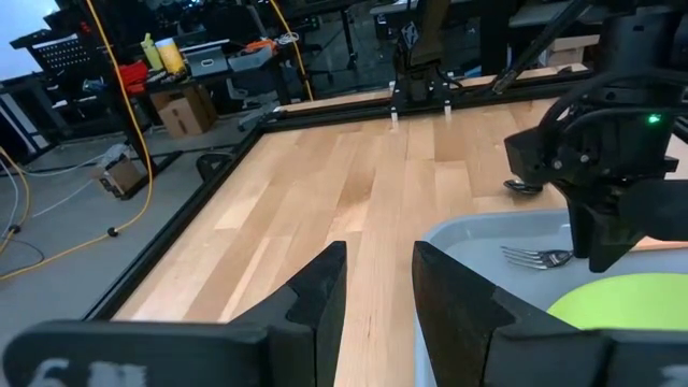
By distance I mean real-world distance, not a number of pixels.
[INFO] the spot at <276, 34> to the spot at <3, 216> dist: 2.97 meters
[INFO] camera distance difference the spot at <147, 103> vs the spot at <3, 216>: 0.91 meters
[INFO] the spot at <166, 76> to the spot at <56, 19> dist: 0.68 meters
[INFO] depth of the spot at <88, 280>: 2.03 meters
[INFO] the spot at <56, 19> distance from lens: 2.15 meters
